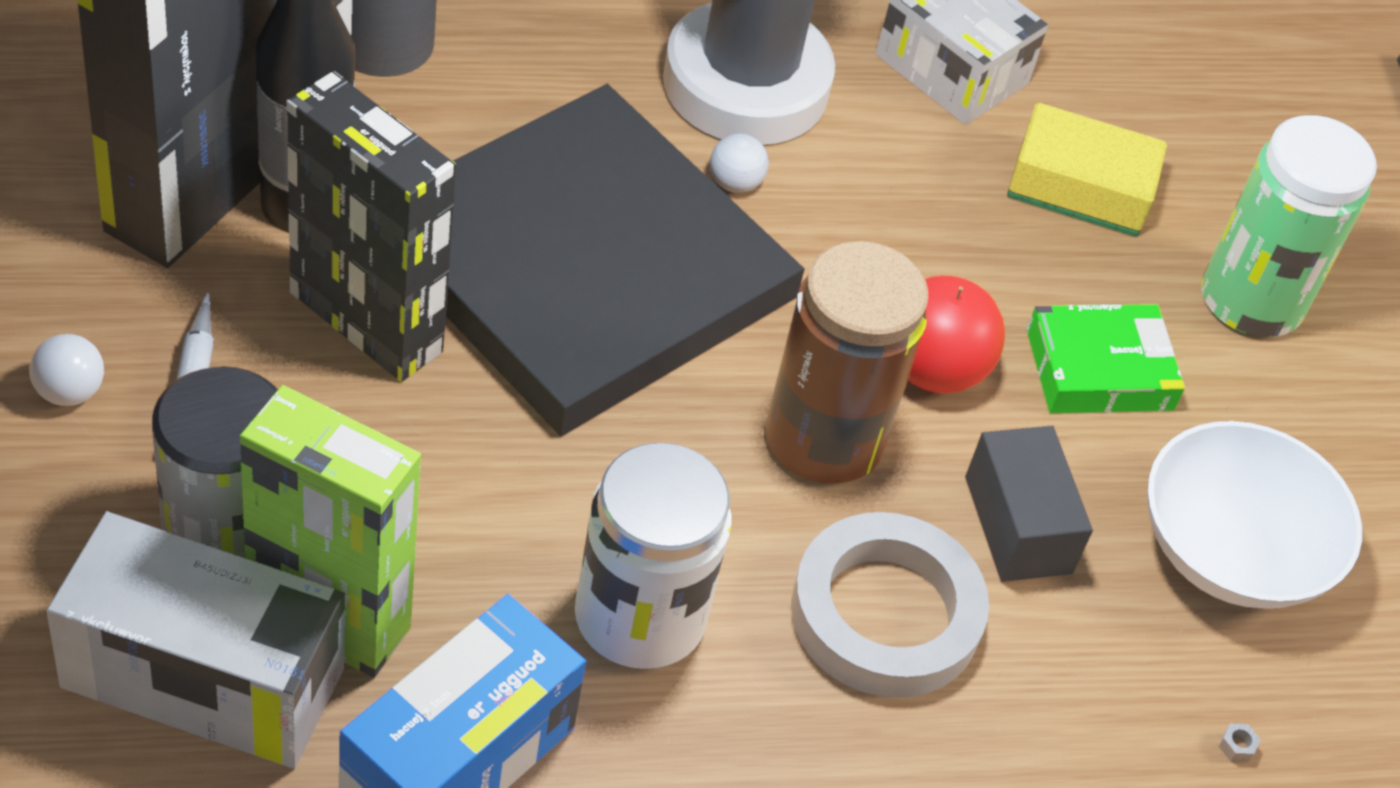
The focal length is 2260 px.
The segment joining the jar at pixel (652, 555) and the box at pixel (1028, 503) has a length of 0.26 metres.
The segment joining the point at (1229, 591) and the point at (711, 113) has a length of 0.49 metres.
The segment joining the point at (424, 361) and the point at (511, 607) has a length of 0.24 metres.
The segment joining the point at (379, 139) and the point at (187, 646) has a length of 0.31 metres.
